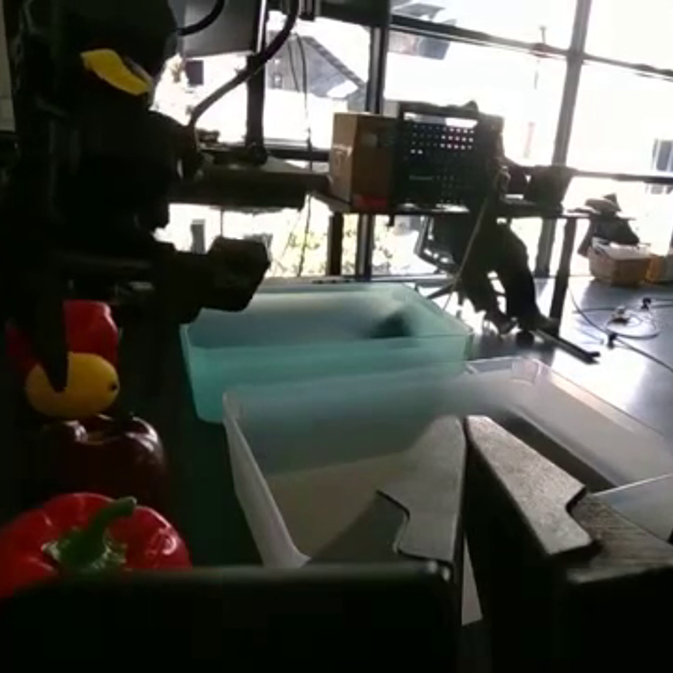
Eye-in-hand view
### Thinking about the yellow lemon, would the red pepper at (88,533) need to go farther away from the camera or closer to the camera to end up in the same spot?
farther

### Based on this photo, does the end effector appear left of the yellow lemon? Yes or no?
No

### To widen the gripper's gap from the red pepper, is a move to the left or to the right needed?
right

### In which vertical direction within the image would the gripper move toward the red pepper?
down

